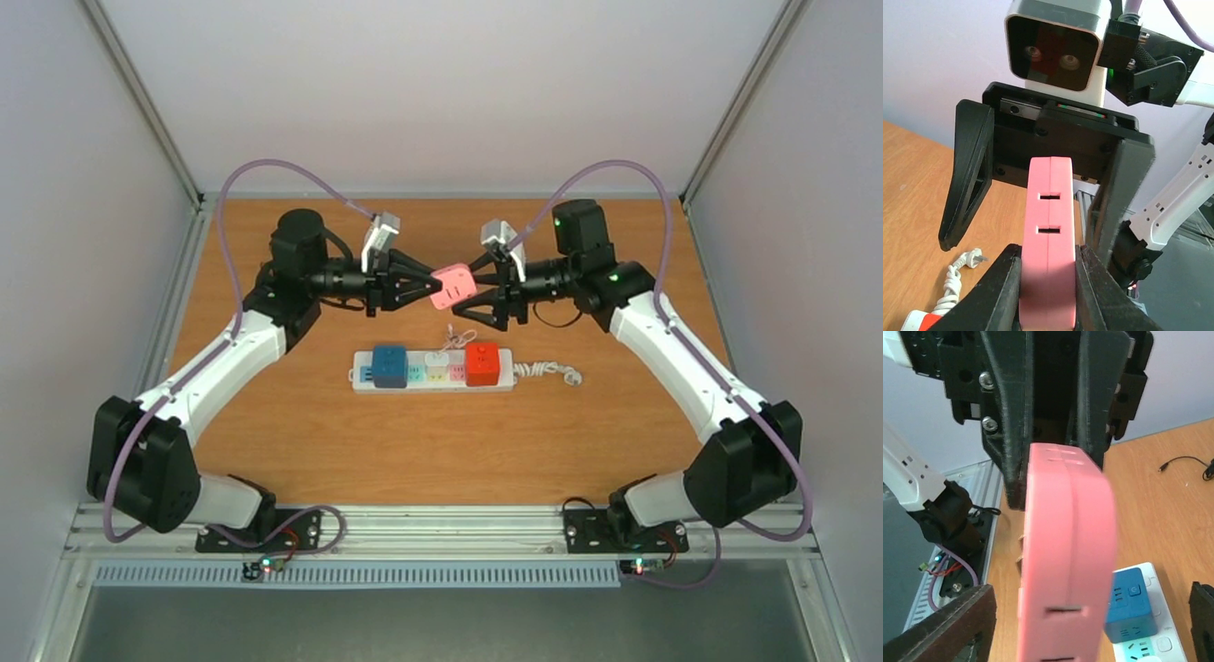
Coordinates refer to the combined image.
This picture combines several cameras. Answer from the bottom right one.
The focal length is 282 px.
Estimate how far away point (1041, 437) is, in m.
0.152
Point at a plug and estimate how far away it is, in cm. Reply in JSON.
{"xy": [1068, 553], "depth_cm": 4.9}
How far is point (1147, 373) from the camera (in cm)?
66.3
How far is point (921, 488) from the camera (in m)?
0.415
